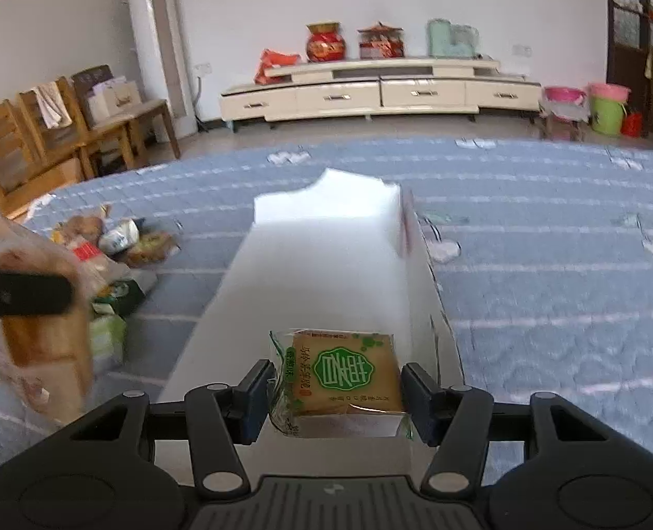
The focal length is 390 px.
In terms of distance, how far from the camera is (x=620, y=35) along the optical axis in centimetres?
180.1

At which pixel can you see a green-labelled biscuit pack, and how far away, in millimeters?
(342, 374), 121 millimeters

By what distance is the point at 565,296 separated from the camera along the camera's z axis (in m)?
0.266

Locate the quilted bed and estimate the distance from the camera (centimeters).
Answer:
(594, 270), 28.5 centimeters

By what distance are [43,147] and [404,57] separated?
231.2cm

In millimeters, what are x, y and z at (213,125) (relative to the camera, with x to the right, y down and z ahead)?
(-922, -1126, 2899)

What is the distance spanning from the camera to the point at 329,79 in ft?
7.928

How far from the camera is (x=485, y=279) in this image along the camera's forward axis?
29.8 cm

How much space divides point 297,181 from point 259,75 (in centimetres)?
247.2

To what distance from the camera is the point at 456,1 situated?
2.046m

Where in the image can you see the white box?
[329, 281]

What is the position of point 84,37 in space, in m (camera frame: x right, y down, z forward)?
(-1.720, -1.613, 1.958)

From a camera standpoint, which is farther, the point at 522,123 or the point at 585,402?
the point at 522,123

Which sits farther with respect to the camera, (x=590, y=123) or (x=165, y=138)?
(x=165, y=138)

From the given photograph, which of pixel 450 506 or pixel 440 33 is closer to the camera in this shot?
pixel 450 506

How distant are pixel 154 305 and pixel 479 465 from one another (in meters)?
0.321

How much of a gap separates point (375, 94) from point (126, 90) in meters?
1.641

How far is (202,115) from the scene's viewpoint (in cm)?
286.7

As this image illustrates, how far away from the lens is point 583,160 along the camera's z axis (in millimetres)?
483

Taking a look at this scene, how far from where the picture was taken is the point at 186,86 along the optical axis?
8.839 ft
